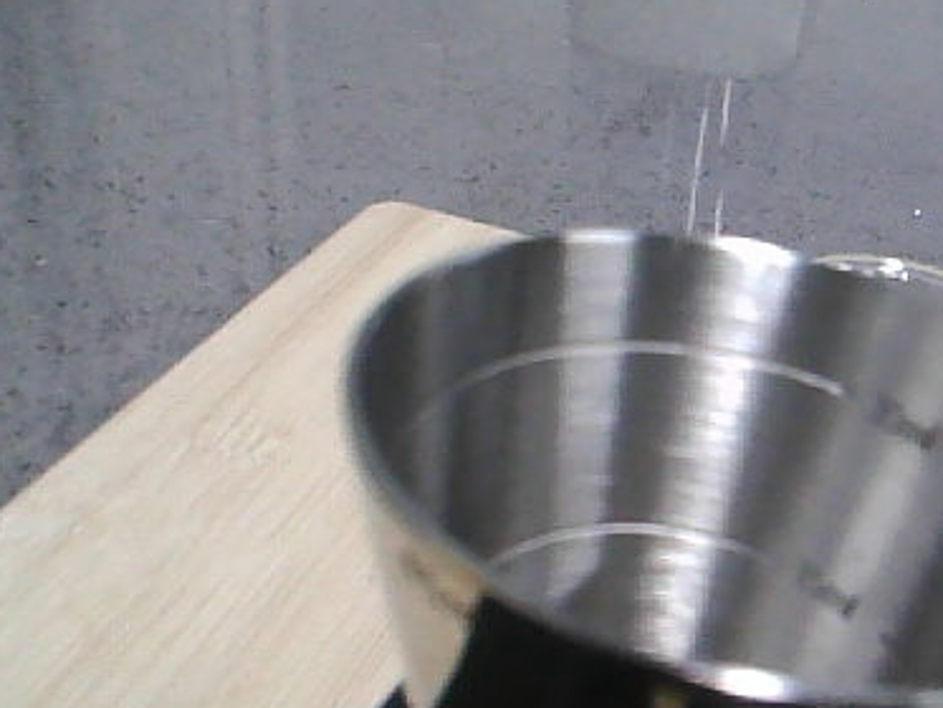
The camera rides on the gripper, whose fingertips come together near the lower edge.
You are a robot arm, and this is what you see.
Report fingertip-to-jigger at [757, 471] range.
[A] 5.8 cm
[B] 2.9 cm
[B]
